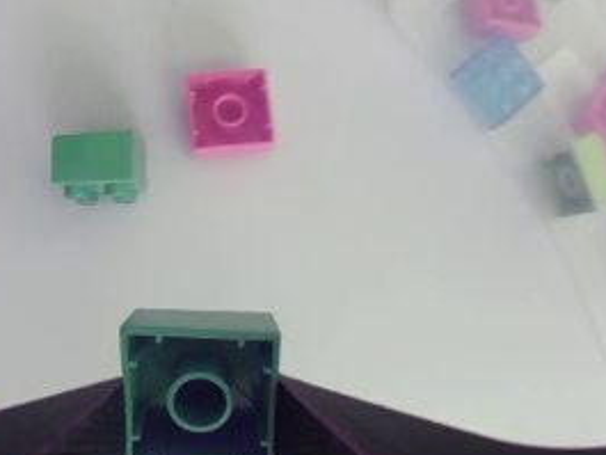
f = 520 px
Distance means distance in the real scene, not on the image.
Pixel (570, 104) to pixel (172, 350), how far?
23.9cm.
Pixel (94, 51) to pixel (170, 321), how far?
16.5cm.
Pixel (120, 286) to pixel (570, 419), how far?
22.8cm.
